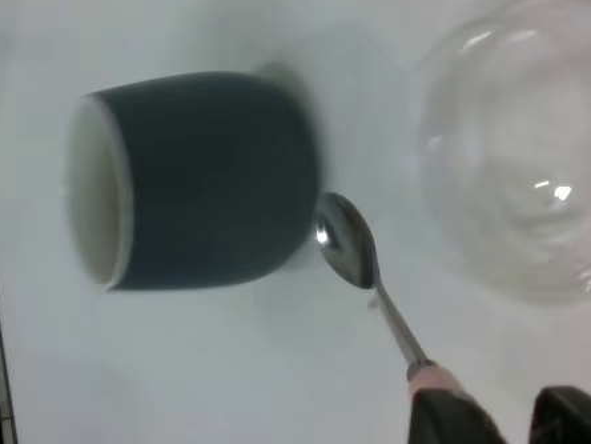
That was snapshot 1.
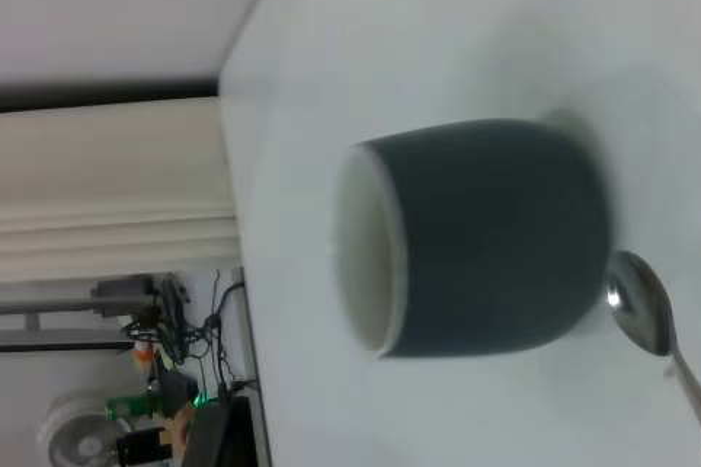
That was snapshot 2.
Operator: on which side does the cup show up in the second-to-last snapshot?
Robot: left
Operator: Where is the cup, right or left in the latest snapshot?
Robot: right
